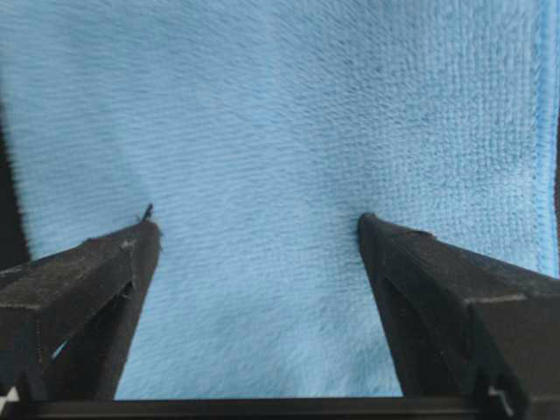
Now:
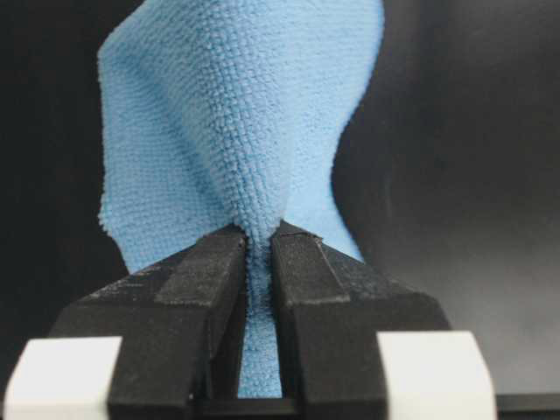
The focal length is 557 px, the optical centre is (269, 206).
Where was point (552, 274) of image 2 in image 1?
out of view
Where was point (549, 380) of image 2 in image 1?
out of view
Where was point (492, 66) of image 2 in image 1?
out of view
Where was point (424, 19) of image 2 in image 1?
out of view
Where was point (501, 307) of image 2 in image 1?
out of view
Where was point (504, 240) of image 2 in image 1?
out of view
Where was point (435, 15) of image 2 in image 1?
out of view
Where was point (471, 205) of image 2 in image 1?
out of view
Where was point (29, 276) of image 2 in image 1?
out of view
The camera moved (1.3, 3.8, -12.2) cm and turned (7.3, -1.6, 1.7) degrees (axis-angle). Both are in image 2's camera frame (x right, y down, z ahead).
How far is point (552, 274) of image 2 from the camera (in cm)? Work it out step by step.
In image 1: out of view, so can't triangulate
Depth ≈ 26.7 cm
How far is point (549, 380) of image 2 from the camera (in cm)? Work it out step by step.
In image 1: out of view, so can't triangulate
Depth ≈ 27.8 cm
